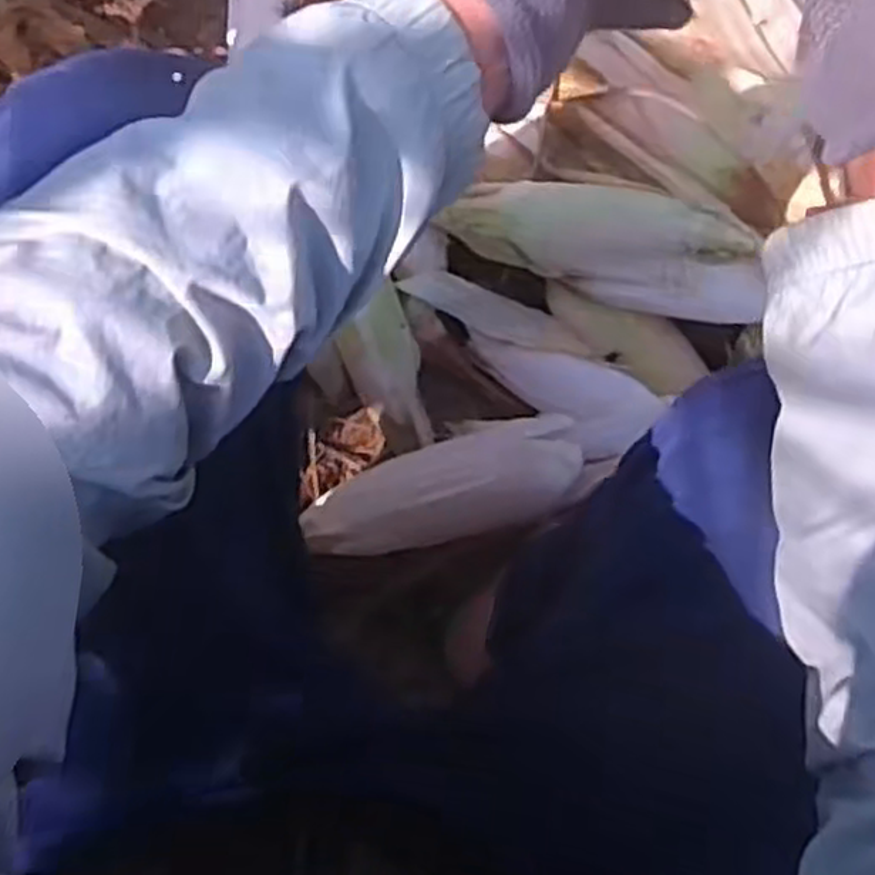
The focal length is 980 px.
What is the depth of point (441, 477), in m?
0.674
